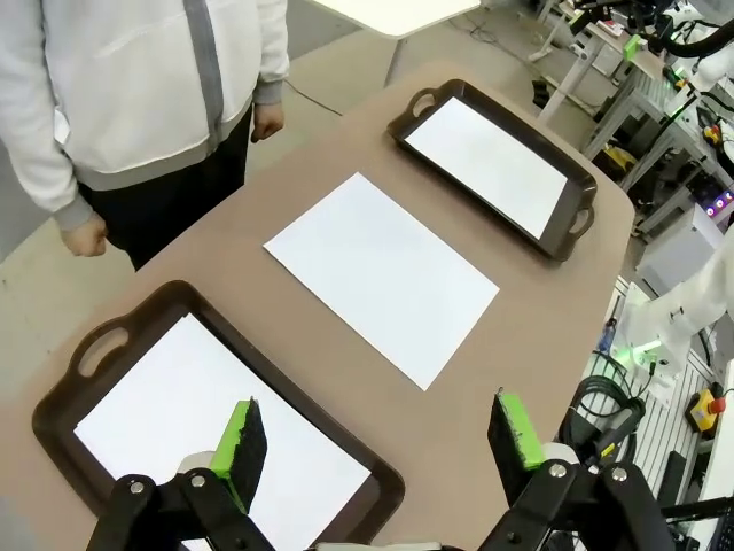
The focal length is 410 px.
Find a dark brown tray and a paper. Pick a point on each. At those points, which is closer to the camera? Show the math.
Dark brown tray: pixel (77, 393), depth: about 41.3 cm
Paper: pixel (404, 289), depth: about 58.6 cm
Compare the depths: 41.3 < 58.6
Closer: dark brown tray
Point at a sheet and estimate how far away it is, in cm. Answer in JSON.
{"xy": [169, 408], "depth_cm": 43.8}
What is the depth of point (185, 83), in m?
0.479
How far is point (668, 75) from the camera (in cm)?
190.9
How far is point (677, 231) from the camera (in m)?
1.741
